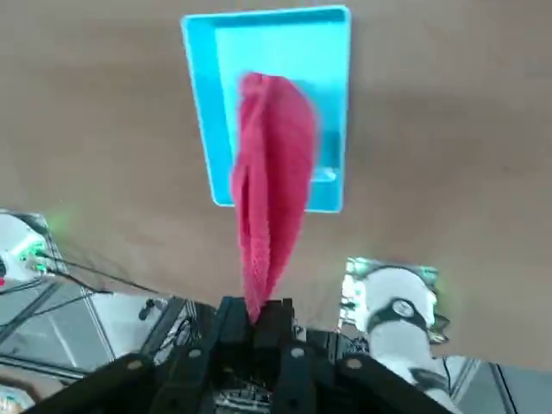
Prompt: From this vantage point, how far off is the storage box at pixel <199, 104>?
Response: about 0.56 m

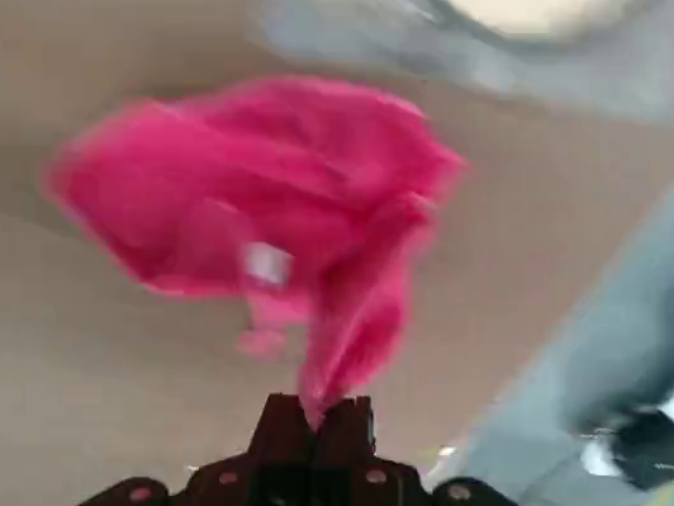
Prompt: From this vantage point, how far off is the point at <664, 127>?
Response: about 0.31 m

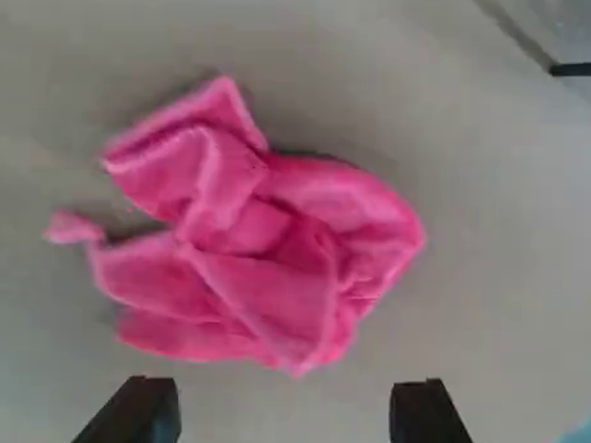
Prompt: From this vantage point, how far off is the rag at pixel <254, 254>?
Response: about 0.23 m

